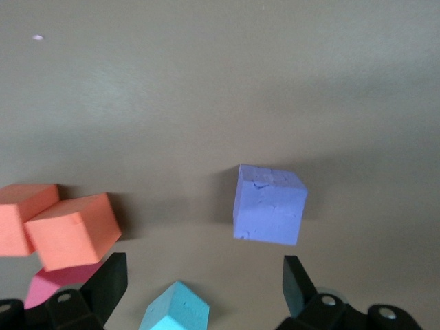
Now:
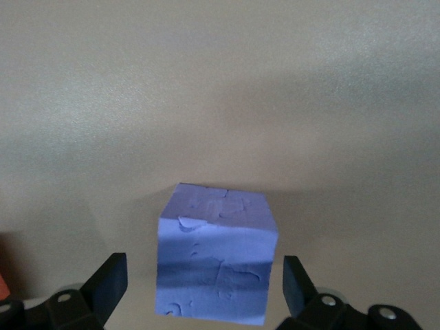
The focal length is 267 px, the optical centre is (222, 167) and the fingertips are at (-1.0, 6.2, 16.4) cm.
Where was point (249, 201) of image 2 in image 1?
[286, 175]
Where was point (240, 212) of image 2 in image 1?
[284, 180]
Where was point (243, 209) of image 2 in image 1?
[285, 179]
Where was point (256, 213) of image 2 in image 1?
[293, 181]
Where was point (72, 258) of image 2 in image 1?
[166, 211]
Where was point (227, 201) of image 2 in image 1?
[274, 175]
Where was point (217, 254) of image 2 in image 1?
[273, 202]
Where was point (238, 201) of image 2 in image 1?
[281, 175]
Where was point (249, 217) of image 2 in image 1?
[290, 183]
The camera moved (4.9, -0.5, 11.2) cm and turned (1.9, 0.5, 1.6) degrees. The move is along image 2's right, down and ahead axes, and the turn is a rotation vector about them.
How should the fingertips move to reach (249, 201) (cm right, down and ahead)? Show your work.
Same point in image 1: (286, 175)
Lens distortion: small
Without the rotation = (286, 175) rotated by (-1.9, -0.5, -1.6) degrees = (284, 182)
Shift in x = 284 - 249 = 35 px
Pixels from centre = 284 - 222 = 62 px
Depth = (focal length * move right - pixels from centre * move ahead) / shift = (267 * 4.9 - 62 * 11.2) / 35 = (1308.3 - 694.4) / 35 = 613.9 / 35 = 17.5 cm
Right of the camera = (x - centre x) * depth / focal length = (249 - 222) * 17.5 / 267 = 1.8 cm
Down from the camera = (y - centre y) * depth / focal length = (201 - 167) * 17.5 / 267 = 2.2 cm
From the fingertips = (right, down, depth) - fingertips = (1.8, 2.2, 17.5) - (-1.0, 6.2, 16.4) = (2.8, -4.0, 1.1) cm
Between the fingers? no
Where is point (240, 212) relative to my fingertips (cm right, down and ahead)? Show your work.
Same point in image 1: (284, 180)
Lens distortion: small
Without the rotation = (284, 180) rotated by (-1.9, -0.5, -1.6) degrees = (282, 187)
Shift in x = 282 - 240 = 42 px
Pixels from centre = 282 - 222 = 60 px
Depth = (focal length * move right - pixels from centre * move ahead) / shift = (267 * 4.9 - 60 * 11.2) / 42 = (1308.3 - 672) / 42 = 636.3 / 42 = 15.1 cm
Right of the camera = (x - centre x) * depth / focal length = (240 - 222) * 15.1 / 267 = 1.0 cm
Down from the camera = (y - centre y) * depth / focal length = (212 - 167) * 15.1 / 267 = 2.5 cm
From the fingertips = (right, down, depth) - fingertips = (1.0, 2.5, 15.1) - (-1.0, 6.2, 16.4) = (2.0, -3.7, -1.3) cm
Between the fingers? no
